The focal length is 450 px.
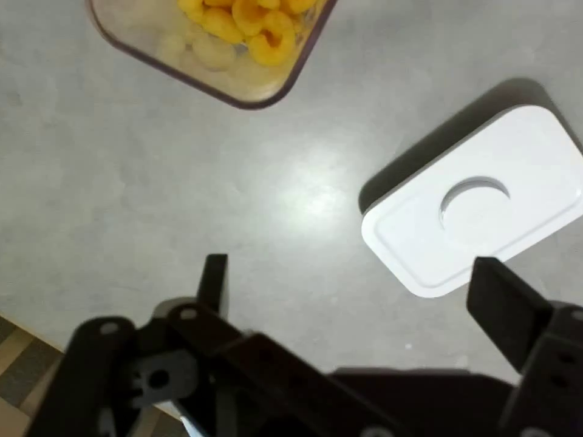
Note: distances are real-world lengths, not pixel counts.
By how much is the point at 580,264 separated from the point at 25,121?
0.503 metres

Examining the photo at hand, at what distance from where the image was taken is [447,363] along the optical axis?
0.464 metres

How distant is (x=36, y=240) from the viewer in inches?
17.11

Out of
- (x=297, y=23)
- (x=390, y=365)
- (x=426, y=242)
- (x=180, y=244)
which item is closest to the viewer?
(x=297, y=23)

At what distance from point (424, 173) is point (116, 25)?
9.49 inches

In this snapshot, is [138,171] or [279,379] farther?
[138,171]

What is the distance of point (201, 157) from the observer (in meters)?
0.385

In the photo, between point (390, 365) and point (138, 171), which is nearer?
point (138, 171)

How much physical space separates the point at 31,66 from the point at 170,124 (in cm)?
12.2

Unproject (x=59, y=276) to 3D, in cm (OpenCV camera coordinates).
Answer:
(-24.2, 6.0, 45.3)

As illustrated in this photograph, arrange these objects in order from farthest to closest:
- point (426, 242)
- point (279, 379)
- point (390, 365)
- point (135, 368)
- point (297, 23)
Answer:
point (390, 365) > point (426, 242) > point (297, 23) > point (135, 368) > point (279, 379)

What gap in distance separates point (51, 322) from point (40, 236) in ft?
0.364

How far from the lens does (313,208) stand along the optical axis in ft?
1.308

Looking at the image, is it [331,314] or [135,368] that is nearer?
[135,368]

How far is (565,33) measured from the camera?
0.327 m

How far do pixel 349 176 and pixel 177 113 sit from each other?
0.507 ft

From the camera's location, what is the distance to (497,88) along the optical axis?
346mm

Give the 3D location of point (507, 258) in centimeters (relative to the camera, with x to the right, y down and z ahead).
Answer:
(17.9, 3.3, 38.0)

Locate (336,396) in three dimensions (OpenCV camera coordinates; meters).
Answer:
(0.008, 0.031, 0.078)

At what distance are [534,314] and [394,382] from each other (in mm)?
58

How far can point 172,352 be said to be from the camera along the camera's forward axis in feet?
0.359

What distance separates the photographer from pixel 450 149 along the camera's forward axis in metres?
0.343

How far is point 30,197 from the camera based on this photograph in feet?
1.358
